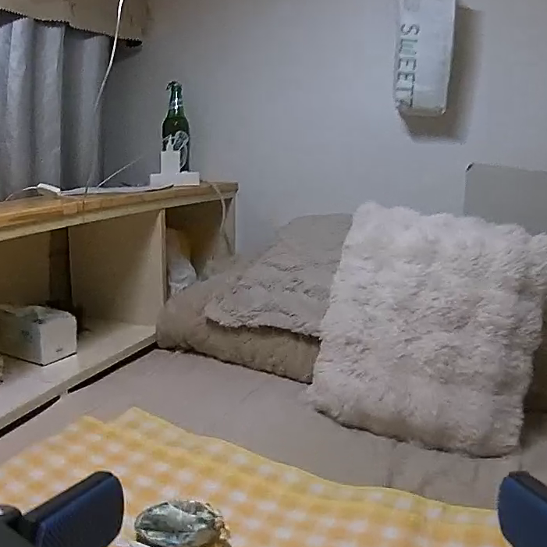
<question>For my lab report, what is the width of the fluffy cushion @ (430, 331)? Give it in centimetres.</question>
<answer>34.2 centimetres</answer>
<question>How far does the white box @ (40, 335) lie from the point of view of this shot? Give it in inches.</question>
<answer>36.1 inches</answer>
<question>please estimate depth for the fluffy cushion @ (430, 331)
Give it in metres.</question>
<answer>0.864 metres</answer>
